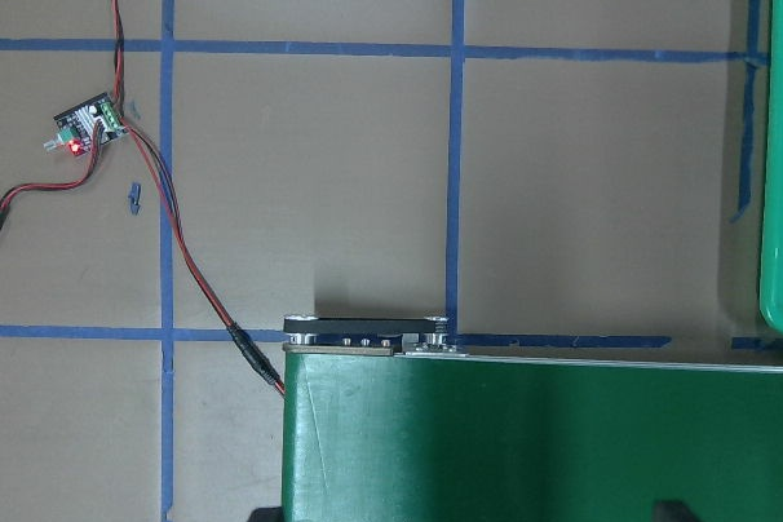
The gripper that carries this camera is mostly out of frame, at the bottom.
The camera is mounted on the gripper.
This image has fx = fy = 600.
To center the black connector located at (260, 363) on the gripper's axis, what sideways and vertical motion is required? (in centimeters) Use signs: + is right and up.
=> [-14.7, -3.3]
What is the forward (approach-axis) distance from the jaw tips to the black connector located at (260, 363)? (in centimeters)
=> 34.0
